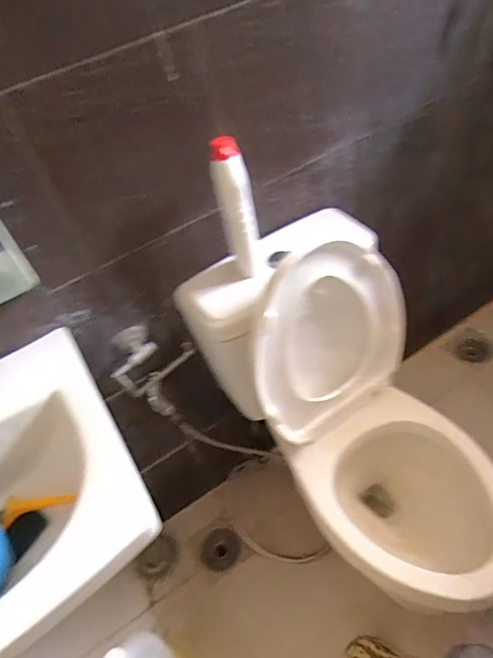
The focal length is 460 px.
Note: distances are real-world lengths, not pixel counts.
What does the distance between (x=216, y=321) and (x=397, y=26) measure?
0.667m

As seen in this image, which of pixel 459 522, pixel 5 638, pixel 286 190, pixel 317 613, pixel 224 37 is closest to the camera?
pixel 5 638

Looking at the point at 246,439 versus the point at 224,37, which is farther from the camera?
the point at 246,439

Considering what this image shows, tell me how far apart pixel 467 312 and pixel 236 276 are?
1.285 m

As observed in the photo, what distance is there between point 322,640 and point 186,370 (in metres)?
0.765

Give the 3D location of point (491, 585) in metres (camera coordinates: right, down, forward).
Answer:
(0.426, 0.446, 0.795)

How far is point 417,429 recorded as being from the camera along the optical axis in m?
1.050

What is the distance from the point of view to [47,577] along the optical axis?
558mm

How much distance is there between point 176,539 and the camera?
1.327 meters

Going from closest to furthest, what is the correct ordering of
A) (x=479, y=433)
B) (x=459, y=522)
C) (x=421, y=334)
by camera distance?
1. (x=459, y=522)
2. (x=479, y=433)
3. (x=421, y=334)

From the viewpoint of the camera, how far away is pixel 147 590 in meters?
1.246

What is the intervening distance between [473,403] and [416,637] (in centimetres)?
81.1

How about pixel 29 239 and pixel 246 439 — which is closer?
pixel 29 239

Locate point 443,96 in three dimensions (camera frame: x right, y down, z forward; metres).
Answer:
(0.446, -0.527, 1.037)

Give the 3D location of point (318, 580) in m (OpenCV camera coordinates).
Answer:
(0.192, 0.671, 1.221)

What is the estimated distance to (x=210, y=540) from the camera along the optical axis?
1339mm

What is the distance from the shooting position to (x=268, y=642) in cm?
115.5

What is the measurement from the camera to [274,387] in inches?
34.43

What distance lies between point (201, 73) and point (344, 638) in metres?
1.287

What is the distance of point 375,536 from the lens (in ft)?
3.510

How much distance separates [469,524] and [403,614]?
0.324 meters

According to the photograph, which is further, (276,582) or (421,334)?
(421,334)

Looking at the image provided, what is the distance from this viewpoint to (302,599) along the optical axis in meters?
1.204
